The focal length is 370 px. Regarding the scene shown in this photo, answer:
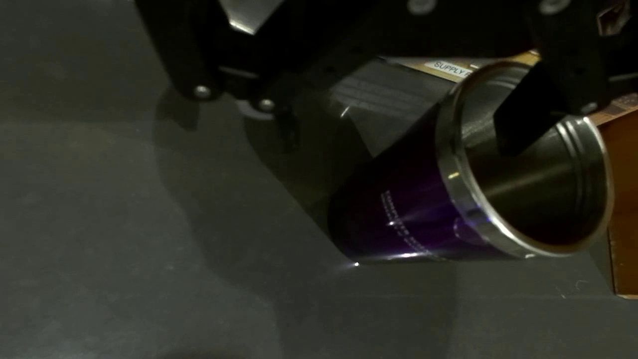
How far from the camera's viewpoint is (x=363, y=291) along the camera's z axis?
0.217 m

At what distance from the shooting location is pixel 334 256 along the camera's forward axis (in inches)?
8.50

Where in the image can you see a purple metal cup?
(419, 219)

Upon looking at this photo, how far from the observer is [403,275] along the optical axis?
228 millimetres

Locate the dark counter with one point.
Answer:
(125, 279)
